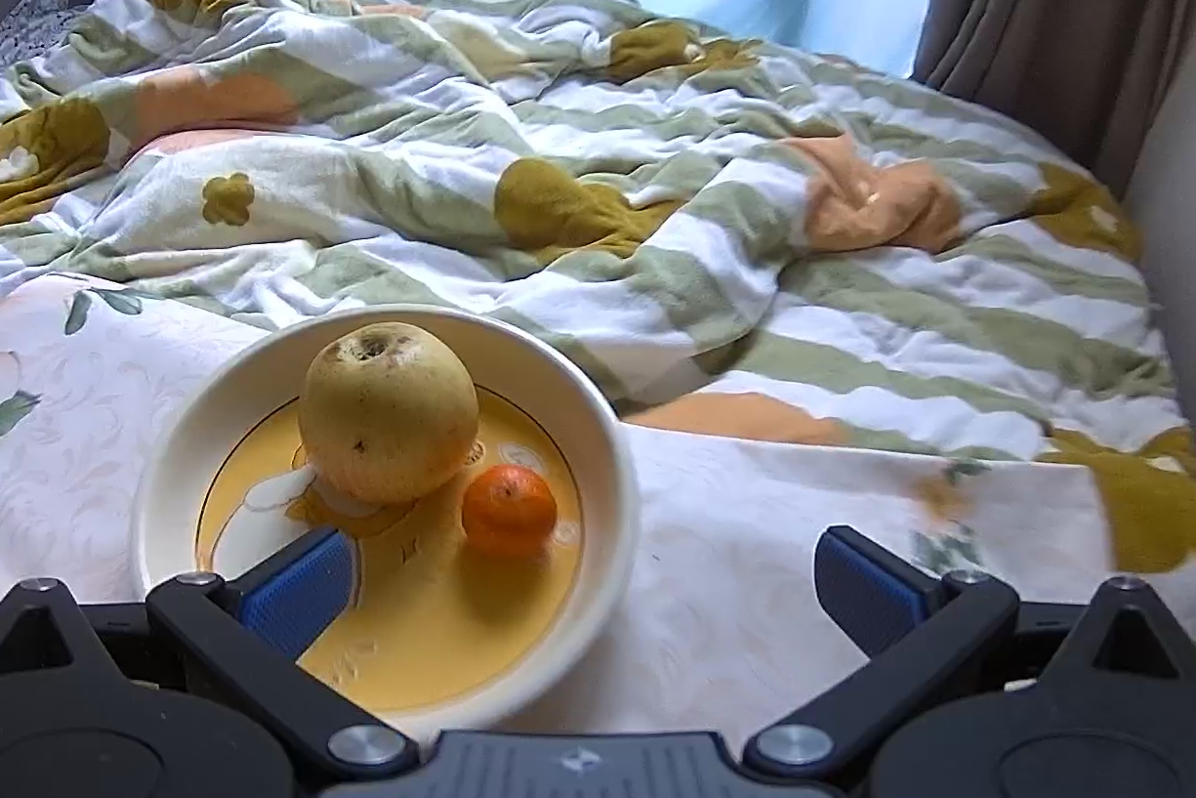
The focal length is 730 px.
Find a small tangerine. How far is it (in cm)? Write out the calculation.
Pixel: (508, 509)
Edge pixels: (461, 509), (558, 514)
Size in the image = √((558 − 461)² + (514 − 509)²) = 97 px
Actual size ≈ 3.5 cm
Distance from the camera = focal length × actual size ÷ size in the image = 730 × 3.5 ÷ 97 = 26.3 cm
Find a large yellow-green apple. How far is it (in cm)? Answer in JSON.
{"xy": [389, 412], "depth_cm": 24.4}
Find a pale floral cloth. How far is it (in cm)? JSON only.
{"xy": [741, 501], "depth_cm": 29.3}
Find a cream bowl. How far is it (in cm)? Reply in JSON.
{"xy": [626, 464], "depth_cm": 26.0}
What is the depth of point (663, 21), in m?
1.042
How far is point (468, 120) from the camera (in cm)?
76.0
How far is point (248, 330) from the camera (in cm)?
36.7
